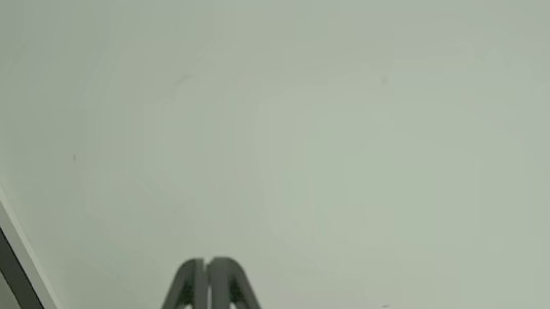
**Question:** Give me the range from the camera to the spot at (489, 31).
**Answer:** About 63.3 centimeters from the camera.

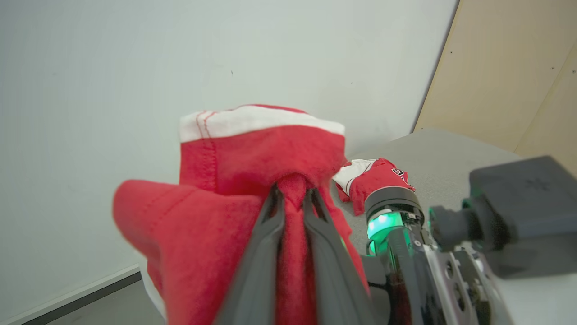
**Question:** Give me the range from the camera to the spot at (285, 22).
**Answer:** About 64.4 centimeters from the camera.

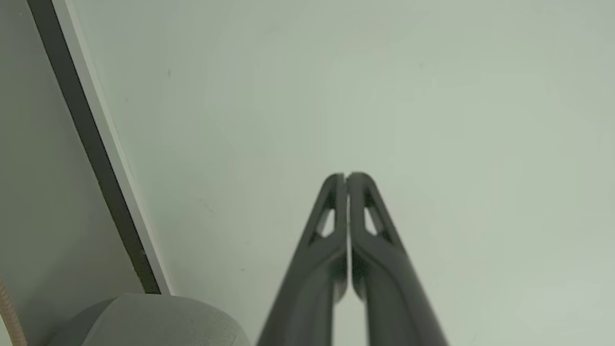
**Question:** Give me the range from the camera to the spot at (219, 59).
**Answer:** About 64.5 centimeters from the camera.

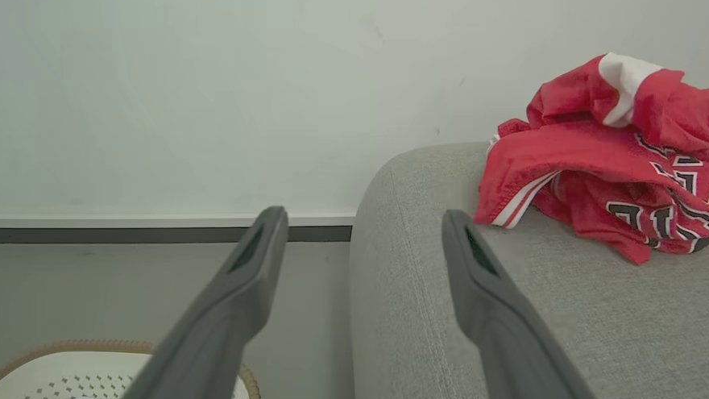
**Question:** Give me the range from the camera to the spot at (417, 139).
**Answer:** About 73.1 centimeters from the camera.

